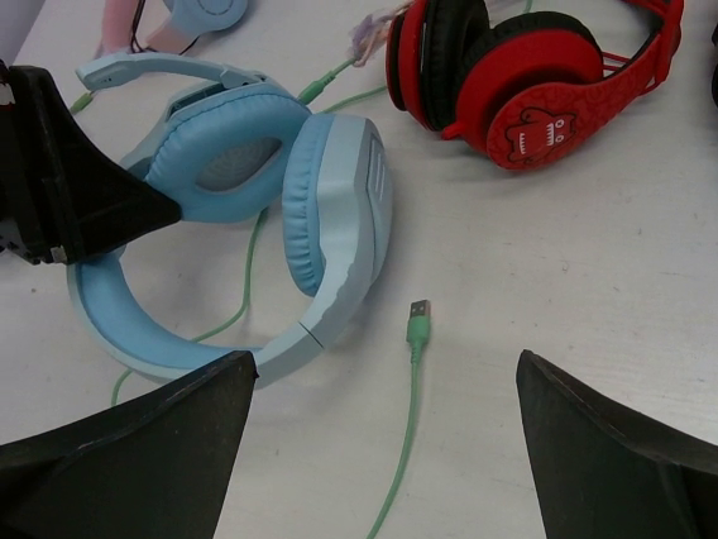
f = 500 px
Which side of the headphones @ column 521, row 89, left or right, should a spoon go if it must sit between the headphones @ column 521, row 89 and the blue ear cup @ column 220, row 158 in the picture?
[A] right
[B] left
=> [B] left
If an object sitting exactly at the photo's centre swapped places with the blue ear cup @ column 220, row 158, which way would that object move, right or left?
[A] right
[B] left
=> [B] left
